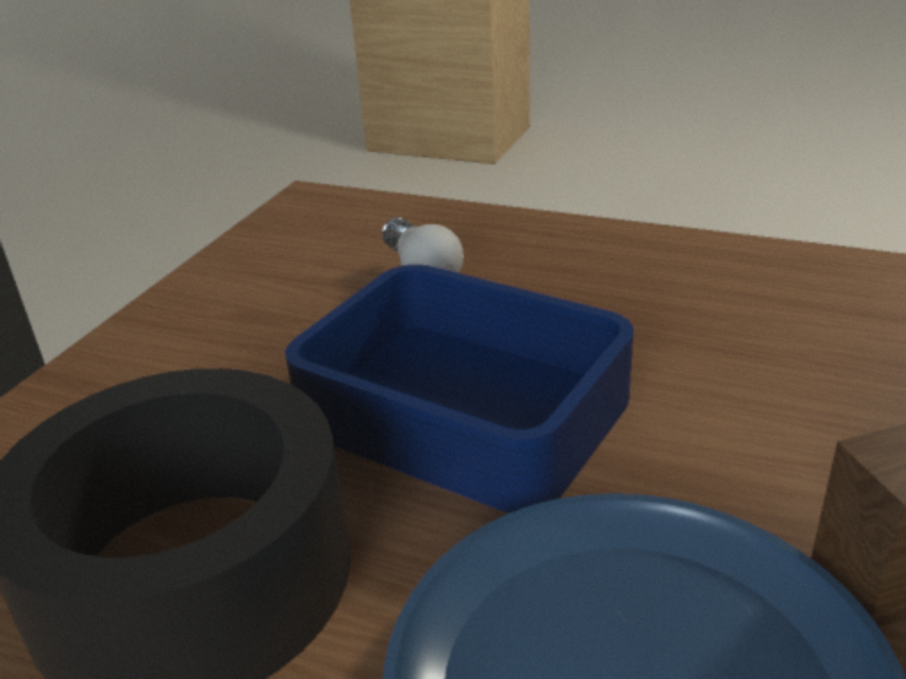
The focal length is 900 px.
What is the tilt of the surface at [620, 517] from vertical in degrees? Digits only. 52
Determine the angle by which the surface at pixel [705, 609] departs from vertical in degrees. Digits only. 90
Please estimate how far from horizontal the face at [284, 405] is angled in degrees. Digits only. 0
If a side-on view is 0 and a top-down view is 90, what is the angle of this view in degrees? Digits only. 33
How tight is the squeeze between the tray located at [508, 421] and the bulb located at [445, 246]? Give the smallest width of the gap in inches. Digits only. 1.1
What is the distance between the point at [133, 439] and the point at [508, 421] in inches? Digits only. 5.6
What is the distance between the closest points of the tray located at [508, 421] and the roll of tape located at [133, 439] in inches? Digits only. 0.9
